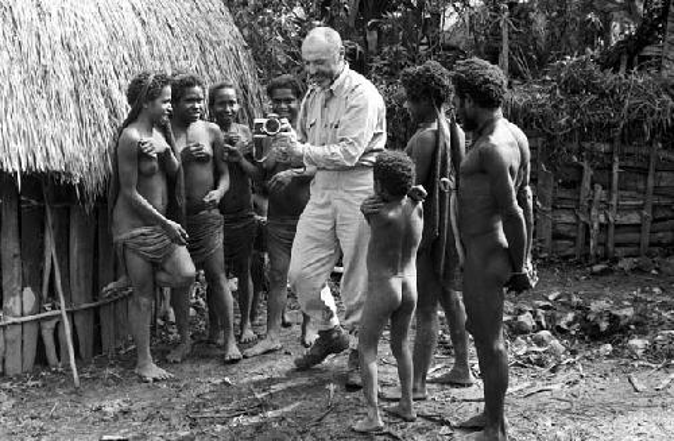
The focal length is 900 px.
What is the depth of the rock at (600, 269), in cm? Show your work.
Opposite edges: (590, 271), (611, 267)
True size ≈ 20.7 cm
Size in the image = √((611 - 590)² + (271 - 267)²) = 21 px
Distance = focal length × true size / size in the image = 900 × 20.7 / 21 = 887.1 cm
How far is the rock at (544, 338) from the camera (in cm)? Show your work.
Opposite edges: (531, 337), (554, 336)
True size ≈ 16.2 cm
Size in the image = √((554 - 531)² + (337 - 336)²) = 23 px
Distance = focal length × true size / size in the image = 900 × 16.2 / 23 = 633.9 cm
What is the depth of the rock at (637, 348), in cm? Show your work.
Opposite edges: (625, 344), (648, 344)
True size ≈ 15.5 cm
Size in the image = 648 - 625 = 23 px
Distance = focal length × true size / size in the image = 900 × 15.5 / 23 = 606.5 cm
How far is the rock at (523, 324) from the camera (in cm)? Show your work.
Opposite edges: (510, 324), (536, 324)
True size ≈ 19.2 cm
Size in the image = 536 - 510 = 26 px
Distance = focal length × true size / size in the image = 900 × 19.2 / 26 = 664.6 cm
